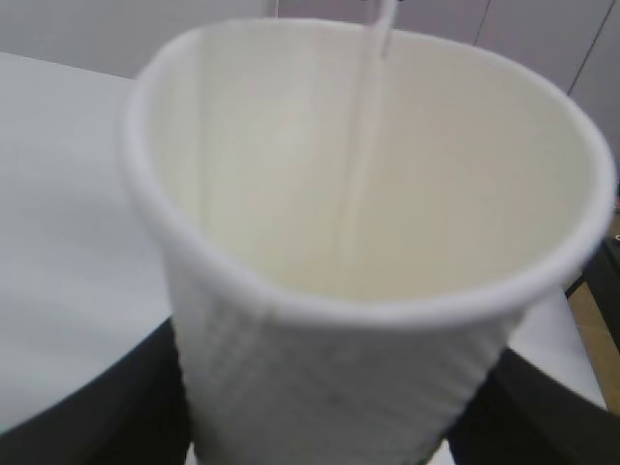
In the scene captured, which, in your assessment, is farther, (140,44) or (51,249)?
(140,44)

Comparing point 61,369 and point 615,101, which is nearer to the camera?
point 61,369

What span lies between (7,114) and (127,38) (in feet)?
0.58

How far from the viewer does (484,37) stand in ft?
4.47

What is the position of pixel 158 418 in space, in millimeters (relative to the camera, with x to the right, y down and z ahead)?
(-27, 37, 87)

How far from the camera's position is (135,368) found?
0.09 m

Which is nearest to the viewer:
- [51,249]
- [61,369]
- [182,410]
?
[182,410]

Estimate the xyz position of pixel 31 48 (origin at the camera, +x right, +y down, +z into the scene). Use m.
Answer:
(-0.308, -0.185, 0.531)

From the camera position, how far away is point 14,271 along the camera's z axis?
26.7 cm

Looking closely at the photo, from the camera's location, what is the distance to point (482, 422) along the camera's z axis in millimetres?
90

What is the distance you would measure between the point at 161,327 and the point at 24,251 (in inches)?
8.73

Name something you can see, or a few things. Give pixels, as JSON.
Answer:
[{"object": "paper cup", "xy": [369, 242]}]

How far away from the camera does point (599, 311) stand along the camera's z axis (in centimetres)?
30.4

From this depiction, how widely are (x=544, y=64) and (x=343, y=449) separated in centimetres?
155.1

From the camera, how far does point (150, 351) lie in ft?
0.31

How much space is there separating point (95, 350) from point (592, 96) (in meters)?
1.58

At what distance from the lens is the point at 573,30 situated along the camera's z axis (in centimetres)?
133.0

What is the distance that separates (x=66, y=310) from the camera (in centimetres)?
25.4
